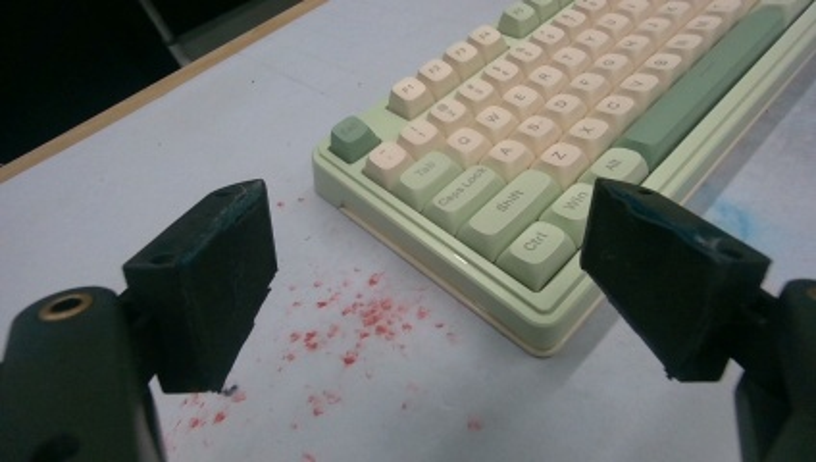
Would the right arm have the shorter reach to the keyboard near [611, 89], if arms stood at the photo's left and right edges? Answer in JSON.
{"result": "yes"}
If this picture were projected onto a translucent screen, which side would the keyboard near [611, 89] be on for someone watching from behind it: right or left? Answer in JSON.
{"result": "left"}
Suppose the planner flips the frame vertically. Which side, right or left, holds the Ctrl key near [539, 253]? Answer in JSON.
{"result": "right"}
